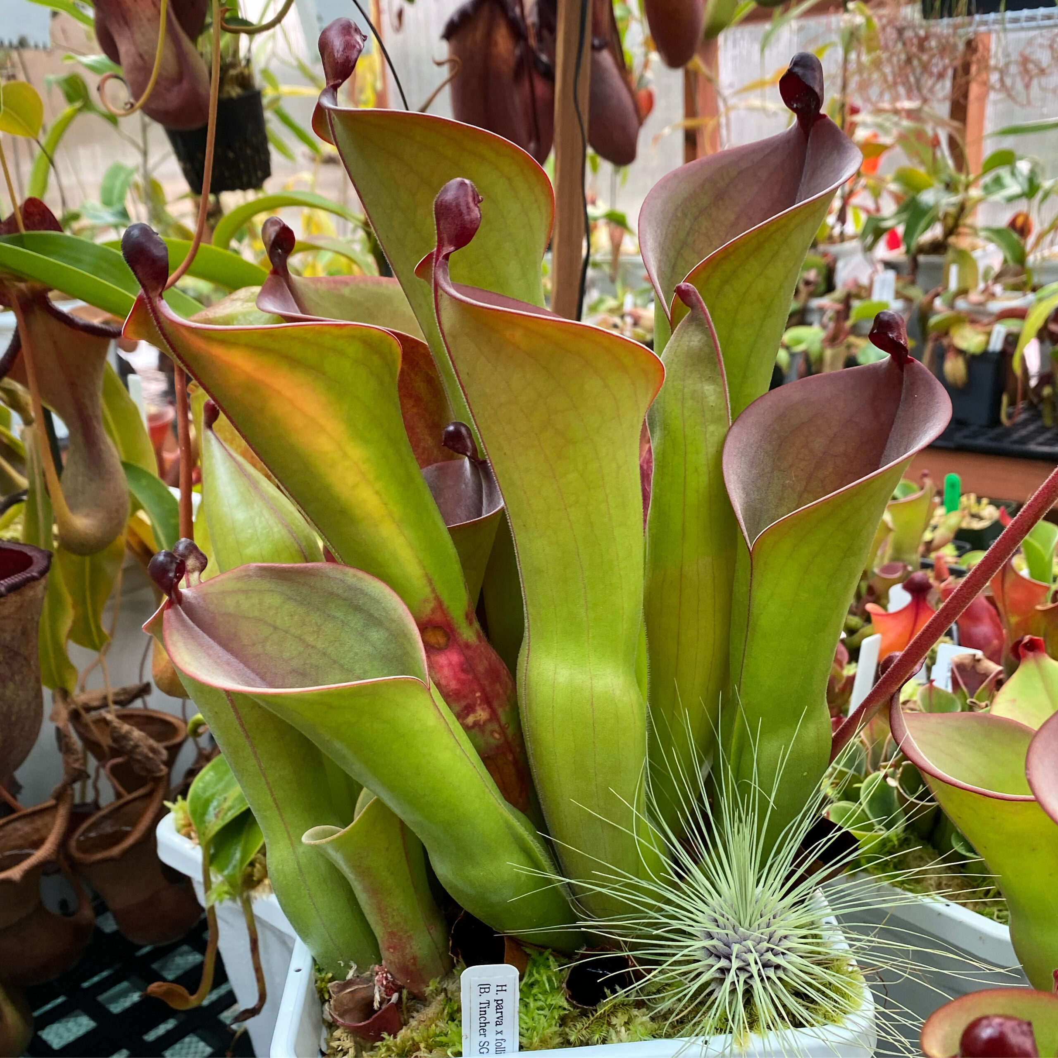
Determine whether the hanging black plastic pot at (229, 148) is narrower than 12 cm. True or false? true
